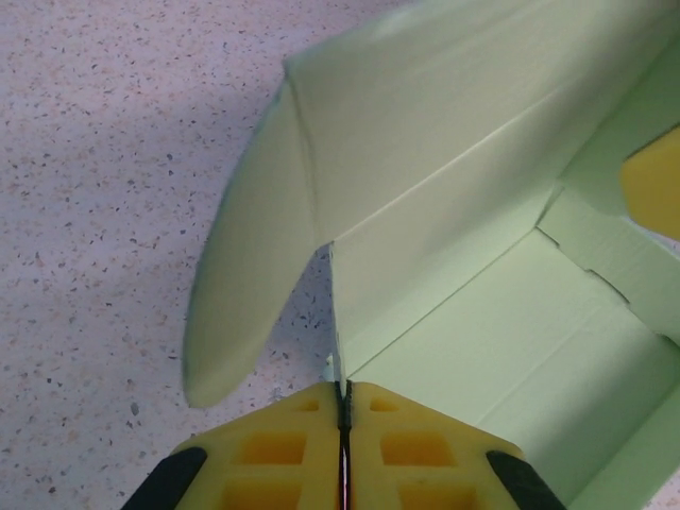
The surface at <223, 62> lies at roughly 28 cm from the camera.
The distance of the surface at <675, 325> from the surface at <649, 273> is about 3 cm.
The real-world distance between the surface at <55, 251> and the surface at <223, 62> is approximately 16 cm.
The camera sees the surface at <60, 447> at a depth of 18 cm.
